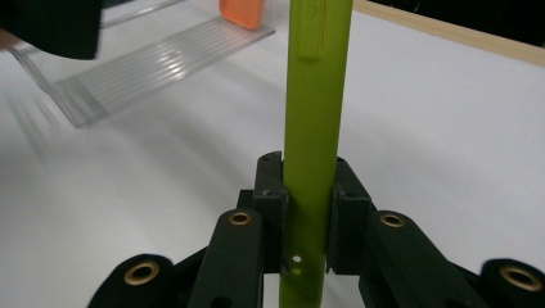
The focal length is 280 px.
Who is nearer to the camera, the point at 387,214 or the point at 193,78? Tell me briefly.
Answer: That would be the point at 387,214.
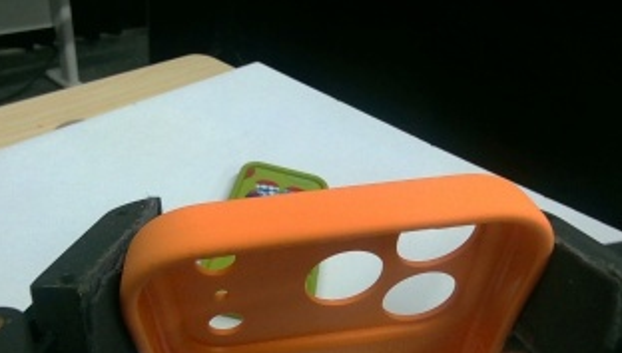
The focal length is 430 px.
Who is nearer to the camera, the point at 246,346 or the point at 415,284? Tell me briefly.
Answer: That would be the point at 246,346.
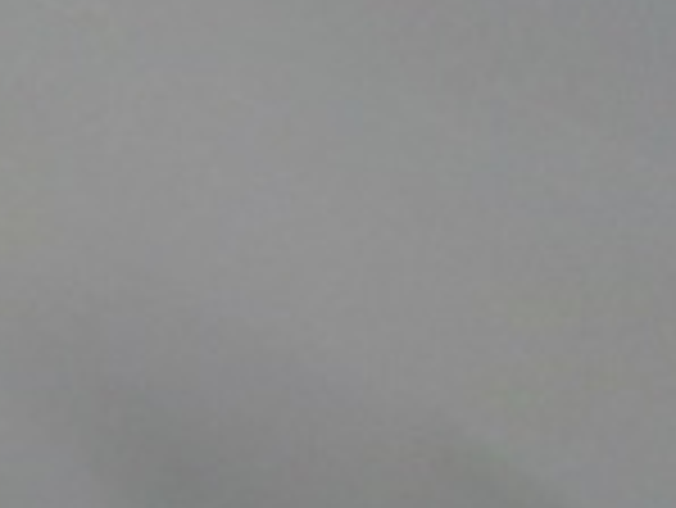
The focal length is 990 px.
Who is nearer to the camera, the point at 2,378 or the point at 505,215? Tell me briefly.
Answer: That would be the point at 2,378.
